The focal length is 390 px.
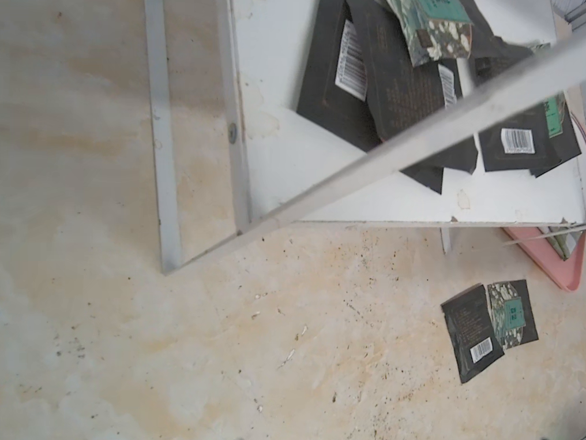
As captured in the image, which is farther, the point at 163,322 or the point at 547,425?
the point at 547,425

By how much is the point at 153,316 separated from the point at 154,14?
20.6 cm

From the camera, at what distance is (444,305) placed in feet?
1.302

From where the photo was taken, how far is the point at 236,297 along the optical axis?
1.022 ft

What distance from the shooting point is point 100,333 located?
27.5 centimetres

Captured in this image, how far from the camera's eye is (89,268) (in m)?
0.280

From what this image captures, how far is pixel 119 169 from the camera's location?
0.299m

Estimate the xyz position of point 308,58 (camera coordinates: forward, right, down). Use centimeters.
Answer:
(17.7, 0.9, -6.6)

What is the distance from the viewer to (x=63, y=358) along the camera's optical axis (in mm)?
265

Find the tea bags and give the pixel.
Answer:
[358, 78]

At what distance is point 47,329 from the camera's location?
265 millimetres

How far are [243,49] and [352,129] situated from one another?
0.053m

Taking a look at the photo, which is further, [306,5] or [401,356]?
[401,356]

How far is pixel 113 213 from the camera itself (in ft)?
0.956

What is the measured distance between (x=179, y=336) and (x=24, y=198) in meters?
0.116

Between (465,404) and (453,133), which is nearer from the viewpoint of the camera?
(453,133)

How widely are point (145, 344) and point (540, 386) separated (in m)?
0.473

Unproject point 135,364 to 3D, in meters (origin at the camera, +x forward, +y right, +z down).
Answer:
(0.278, -0.095, 0.087)
